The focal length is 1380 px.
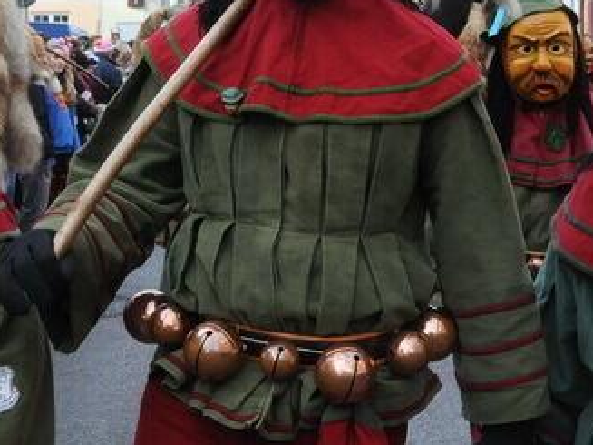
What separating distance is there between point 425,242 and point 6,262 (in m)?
0.85

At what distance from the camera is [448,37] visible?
8.61 feet

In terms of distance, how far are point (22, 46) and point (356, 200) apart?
903 mm

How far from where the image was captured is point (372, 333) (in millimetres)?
2487

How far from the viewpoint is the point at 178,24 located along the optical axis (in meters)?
2.70

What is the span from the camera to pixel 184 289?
2555 mm

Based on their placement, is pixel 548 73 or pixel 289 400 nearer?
pixel 289 400

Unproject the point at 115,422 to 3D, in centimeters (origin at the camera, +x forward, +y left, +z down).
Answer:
(621, 81, 89)

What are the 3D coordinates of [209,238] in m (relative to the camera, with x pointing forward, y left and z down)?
(2.53, 0.16, 0.03)

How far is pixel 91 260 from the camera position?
253 cm

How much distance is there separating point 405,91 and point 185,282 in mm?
532

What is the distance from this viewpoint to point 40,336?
2.62m

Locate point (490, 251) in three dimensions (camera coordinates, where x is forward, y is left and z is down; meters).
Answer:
(2.57, -0.36, 0.05)

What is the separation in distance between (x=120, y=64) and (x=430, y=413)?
12460mm

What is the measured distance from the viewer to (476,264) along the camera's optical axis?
8.45 feet

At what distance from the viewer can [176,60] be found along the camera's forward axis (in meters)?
2.65

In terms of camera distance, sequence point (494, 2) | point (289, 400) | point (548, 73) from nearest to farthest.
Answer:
point (289, 400) → point (494, 2) → point (548, 73)

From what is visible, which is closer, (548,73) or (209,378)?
(209,378)

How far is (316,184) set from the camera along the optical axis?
2464 mm

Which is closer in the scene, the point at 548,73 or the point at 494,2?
the point at 494,2

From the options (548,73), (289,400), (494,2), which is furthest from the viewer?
(548,73)

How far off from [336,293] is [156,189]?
0.48 metres

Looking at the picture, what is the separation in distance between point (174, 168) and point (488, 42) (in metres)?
2.01
